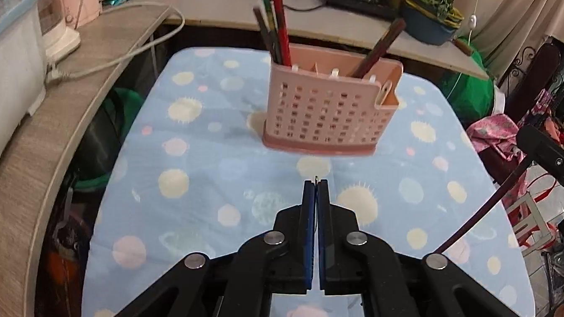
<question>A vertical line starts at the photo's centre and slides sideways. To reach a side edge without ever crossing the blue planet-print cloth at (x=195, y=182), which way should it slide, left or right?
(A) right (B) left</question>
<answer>(A) right</answer>
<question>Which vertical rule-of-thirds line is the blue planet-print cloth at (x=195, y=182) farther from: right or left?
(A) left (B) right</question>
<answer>(B) right</answer>
